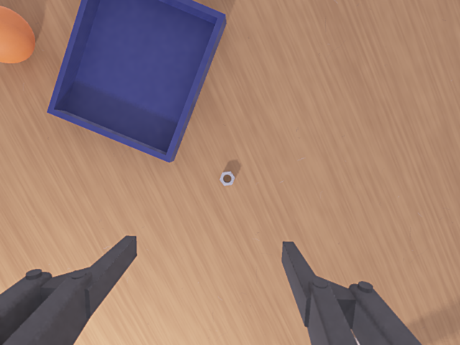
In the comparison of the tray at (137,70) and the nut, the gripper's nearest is the nut.
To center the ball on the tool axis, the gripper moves 257 mm left and 166 mm up.
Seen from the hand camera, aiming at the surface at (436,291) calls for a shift down.
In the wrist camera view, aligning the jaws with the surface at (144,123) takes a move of 116 mm left and 62 mm up.
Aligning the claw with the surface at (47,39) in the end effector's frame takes 249 mm left and 179 mm up.
